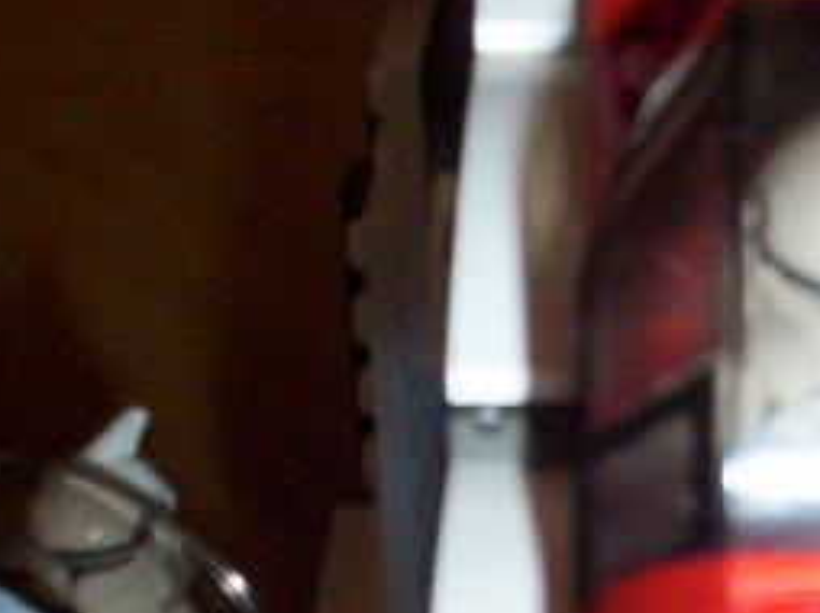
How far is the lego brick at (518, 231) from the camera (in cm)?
18.4
